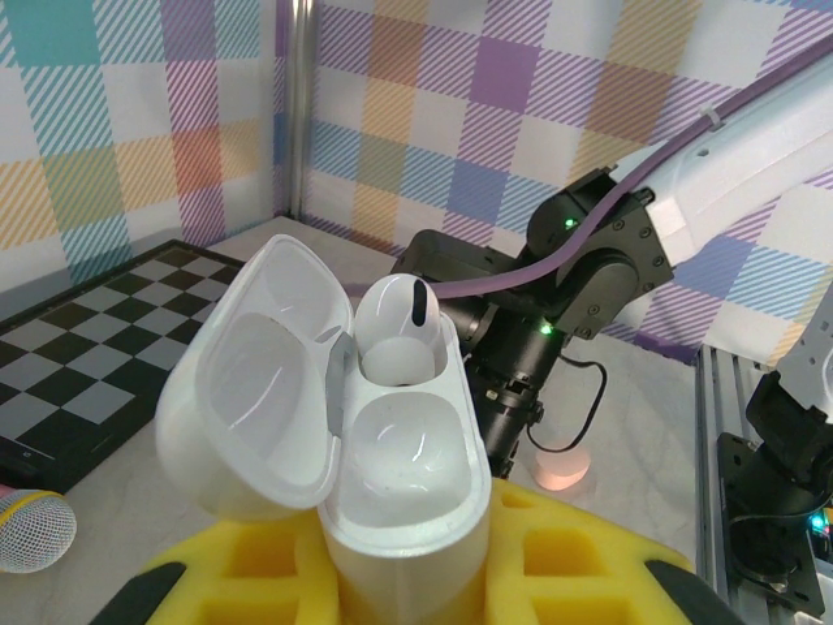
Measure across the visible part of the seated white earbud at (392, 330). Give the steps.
Physical size: about 1.4 cm
Edge pixels: (356, 335), (439, 325)
Apparent size = sqrt((439 - 356)^2 + (335 - 325)^2) = 84 px
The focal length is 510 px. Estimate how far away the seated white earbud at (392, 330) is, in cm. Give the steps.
Distance = focal length * physical size / apparent size = 510 * 1.4 / 84 = 8.5 cm
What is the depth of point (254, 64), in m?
0.779
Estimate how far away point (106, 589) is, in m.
0.345
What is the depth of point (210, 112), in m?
0.732
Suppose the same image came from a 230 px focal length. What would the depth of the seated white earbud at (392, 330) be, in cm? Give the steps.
Distance = focal length * physical size / apparent size = 230 * 1.4 / 84 = 3.8 cm
